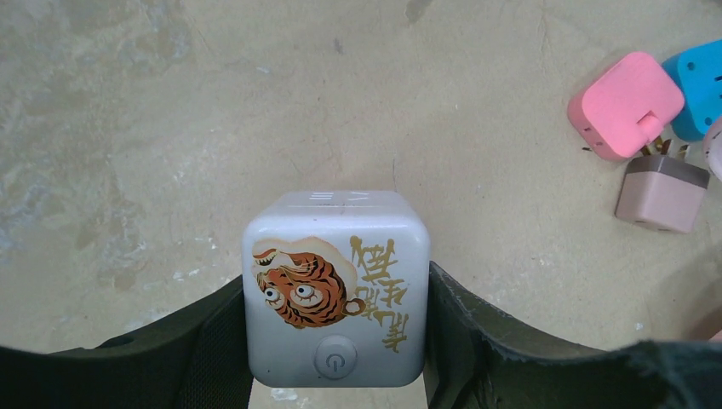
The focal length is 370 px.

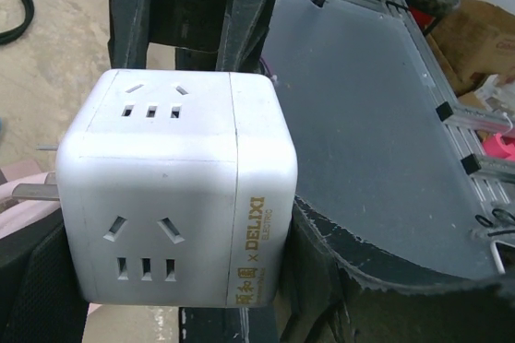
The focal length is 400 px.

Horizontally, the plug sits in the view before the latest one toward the right.
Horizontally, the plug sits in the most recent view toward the left.
